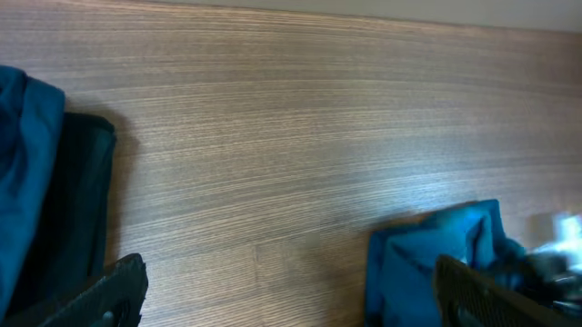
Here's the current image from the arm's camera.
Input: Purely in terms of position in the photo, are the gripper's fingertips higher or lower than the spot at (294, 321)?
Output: Higher
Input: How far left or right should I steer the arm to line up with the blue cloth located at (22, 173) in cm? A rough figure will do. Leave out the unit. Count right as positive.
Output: -18
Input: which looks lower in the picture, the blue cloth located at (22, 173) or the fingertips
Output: The fingertips
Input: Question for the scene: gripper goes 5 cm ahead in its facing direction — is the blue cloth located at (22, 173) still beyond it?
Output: Yes
